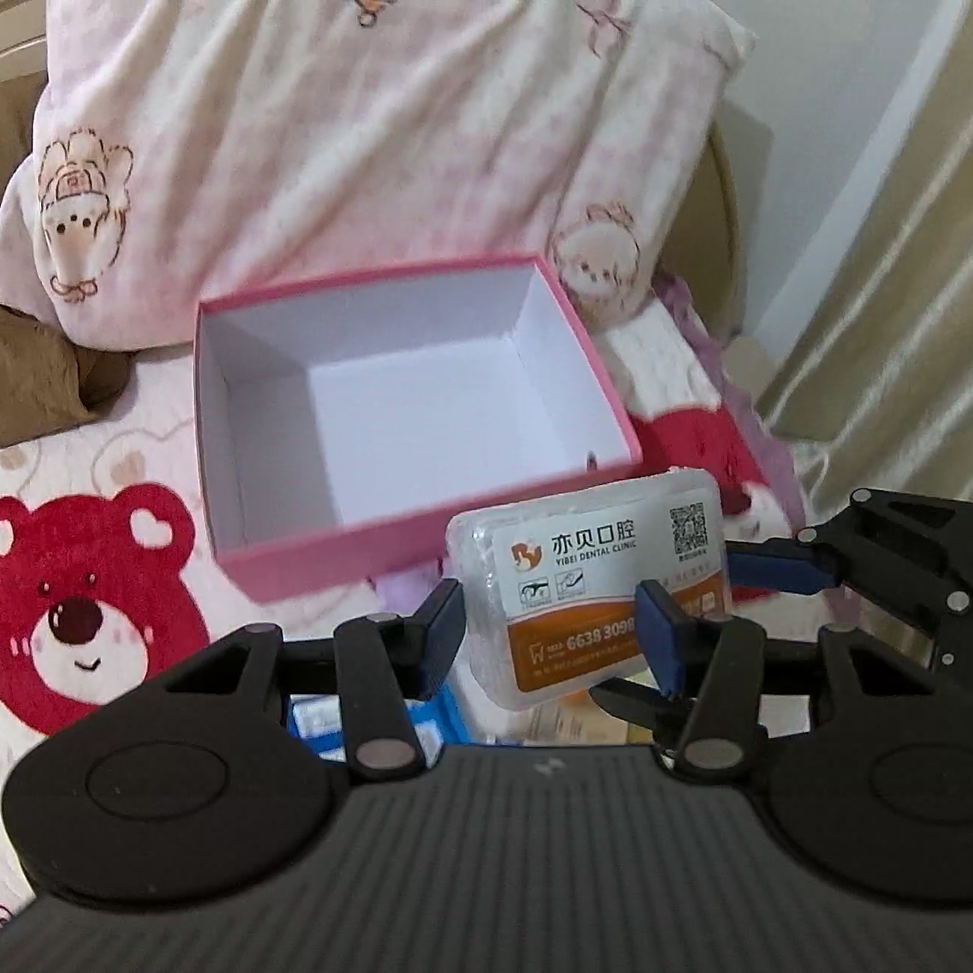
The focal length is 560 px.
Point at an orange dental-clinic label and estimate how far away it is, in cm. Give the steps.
Position in the image: (586, 554)
Opposite edges: (600, 509), (629, 659)
Size in pixels = sqrt((629 - 600)**2 + (659 - 509)**2) = 153 px
Actual size ~ 4.6 cm
Distance from the camera = focal length * actual size / size in pixels = 560 * 4.6 / 153 = 16.8 cm
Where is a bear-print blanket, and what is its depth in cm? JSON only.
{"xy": [84, 599], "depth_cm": 31.1}
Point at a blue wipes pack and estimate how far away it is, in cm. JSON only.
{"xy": [316, 719], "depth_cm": 32.0}
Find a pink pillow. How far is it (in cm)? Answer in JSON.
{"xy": [361, 150], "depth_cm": 37.4}
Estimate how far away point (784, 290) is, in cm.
98.1
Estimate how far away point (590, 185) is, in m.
0.466
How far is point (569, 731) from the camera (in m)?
0.345
